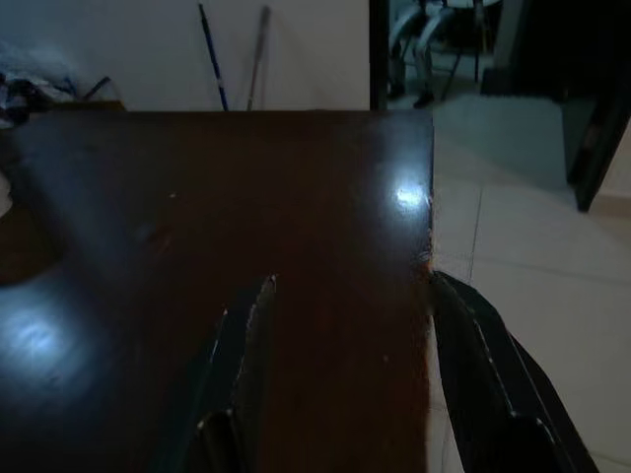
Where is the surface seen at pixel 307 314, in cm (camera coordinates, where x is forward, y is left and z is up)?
(26.1, 0.8, -5.0)

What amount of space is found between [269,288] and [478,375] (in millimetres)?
55

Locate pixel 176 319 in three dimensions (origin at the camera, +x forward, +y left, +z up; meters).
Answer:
(0.268, 0.095, -0.055)

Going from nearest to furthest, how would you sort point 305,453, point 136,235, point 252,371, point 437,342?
point 252,371, point 437,342, point 305,453, point 136,235

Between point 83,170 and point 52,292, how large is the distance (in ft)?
0.664

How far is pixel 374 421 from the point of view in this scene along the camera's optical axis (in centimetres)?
20.4

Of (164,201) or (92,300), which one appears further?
(164,201)

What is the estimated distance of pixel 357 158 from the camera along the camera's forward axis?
0.414m

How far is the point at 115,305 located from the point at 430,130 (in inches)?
13.85

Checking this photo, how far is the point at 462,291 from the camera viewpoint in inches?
3.67

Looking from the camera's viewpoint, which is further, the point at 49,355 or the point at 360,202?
the point at 360,202

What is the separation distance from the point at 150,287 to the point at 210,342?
0.237 metres

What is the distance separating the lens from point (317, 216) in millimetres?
343

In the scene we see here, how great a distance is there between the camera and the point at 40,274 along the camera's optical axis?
1.046 ft

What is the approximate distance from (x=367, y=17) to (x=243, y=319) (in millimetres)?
1331

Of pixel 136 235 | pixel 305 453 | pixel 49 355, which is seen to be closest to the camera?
pixel 305 453

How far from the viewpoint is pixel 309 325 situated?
254mm

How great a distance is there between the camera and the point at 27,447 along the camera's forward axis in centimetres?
21.3

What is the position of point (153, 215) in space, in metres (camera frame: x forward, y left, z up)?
(0.368, 0.152, 0.020)

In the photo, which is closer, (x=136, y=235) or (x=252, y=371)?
(x=252, y=371)

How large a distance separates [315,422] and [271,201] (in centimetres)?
21.0

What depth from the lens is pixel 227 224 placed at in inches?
13.66

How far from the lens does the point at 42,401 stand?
9.14 inches
